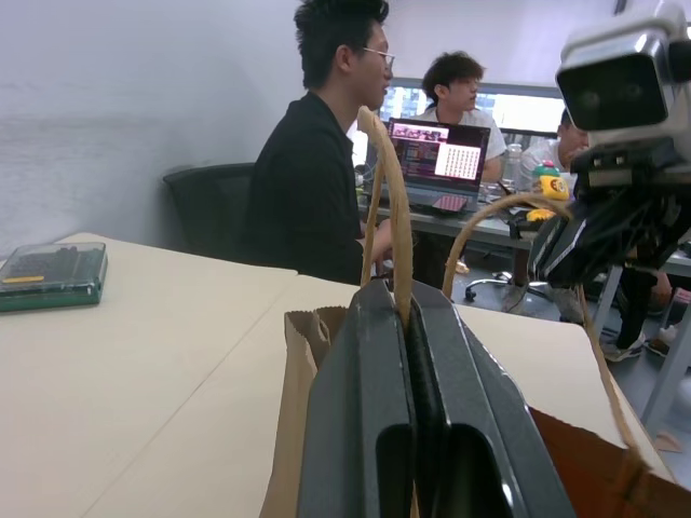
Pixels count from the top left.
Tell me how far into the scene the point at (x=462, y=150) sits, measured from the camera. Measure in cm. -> 130.1 cm
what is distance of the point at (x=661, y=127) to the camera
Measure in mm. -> 197 mm
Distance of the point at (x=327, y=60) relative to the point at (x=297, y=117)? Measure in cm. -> 13.5 cm
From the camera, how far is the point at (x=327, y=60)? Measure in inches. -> 35.0 in
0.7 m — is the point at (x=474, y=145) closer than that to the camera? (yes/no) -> no
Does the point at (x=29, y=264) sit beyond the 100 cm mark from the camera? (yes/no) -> no
